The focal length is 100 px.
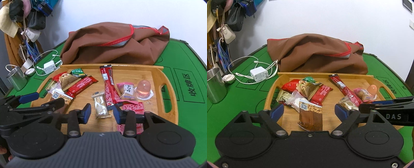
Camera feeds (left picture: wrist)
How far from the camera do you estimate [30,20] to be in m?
0.435

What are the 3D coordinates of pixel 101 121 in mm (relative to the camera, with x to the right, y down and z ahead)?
(0, 81, 190)

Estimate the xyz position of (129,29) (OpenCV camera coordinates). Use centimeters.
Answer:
(10.5, -20.5, 31.9)

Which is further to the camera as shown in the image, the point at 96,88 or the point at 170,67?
the point at 170,67

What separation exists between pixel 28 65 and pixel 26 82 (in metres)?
0.454

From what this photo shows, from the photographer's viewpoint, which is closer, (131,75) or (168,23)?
(131,75)

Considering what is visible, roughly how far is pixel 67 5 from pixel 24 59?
62.4 centimetres

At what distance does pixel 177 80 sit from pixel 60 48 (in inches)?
27.39

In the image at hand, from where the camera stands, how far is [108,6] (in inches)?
21.42

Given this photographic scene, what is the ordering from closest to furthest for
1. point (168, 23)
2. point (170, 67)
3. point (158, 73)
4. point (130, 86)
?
point (130, 86), point (158, 73), point (170, 67), point (168, 23)

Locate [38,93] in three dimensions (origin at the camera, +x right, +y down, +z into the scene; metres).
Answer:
(-0.145, 0.025, 0.183)

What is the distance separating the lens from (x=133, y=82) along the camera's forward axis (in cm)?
25.8

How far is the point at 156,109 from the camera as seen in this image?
0.609ft

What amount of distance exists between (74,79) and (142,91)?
7.26 inches

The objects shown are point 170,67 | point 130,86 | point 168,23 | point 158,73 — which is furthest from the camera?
point 168,23

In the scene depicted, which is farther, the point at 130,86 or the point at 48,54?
the point at 48,54

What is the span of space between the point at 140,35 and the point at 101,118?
12.76 inches

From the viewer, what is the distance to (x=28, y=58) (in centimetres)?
70.2

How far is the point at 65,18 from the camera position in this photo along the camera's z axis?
0.698 meters

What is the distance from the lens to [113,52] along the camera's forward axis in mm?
290

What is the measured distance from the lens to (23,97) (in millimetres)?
145

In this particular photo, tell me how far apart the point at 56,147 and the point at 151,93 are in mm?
233

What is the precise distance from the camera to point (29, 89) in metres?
0.327
